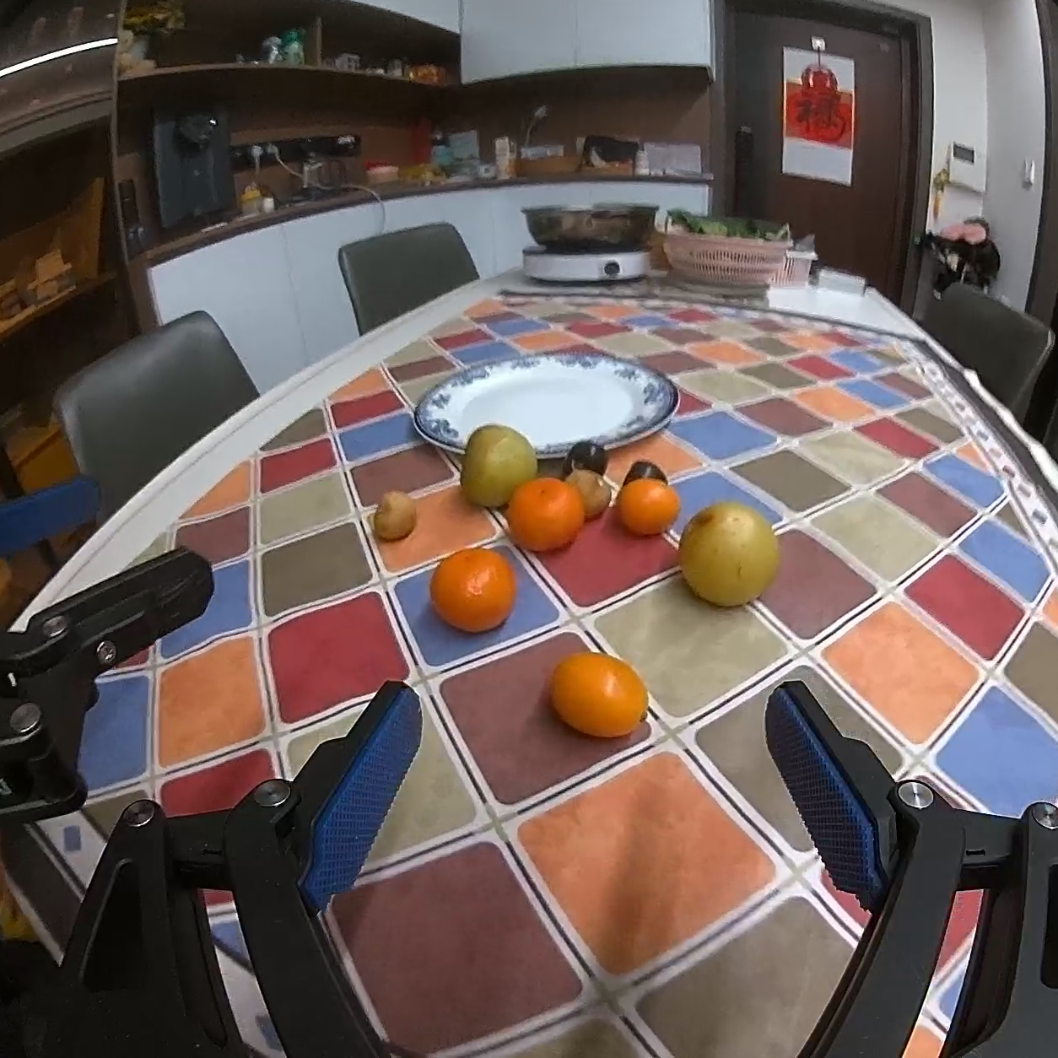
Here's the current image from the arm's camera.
Viewing this photo the right way up, on which side of the yellow pear located at (727, 554) does the small brown fruit located at (394, 516) appear: left or right? Left.
If this photo were flipped left-to-right, would the hotplate appear to the left or right of the small brown fruit located at (394, 516)? Left.
Reading the image line by line, starting at the top like a page of text, which of the small brown fruit located at (394, 516) or the hotplate comes earlier? The hotplate.
If the photo is rotated 90 degrees clockwise, which ends up farther right: the hotplate or the green pear located at (499, 466)? The hotplate.
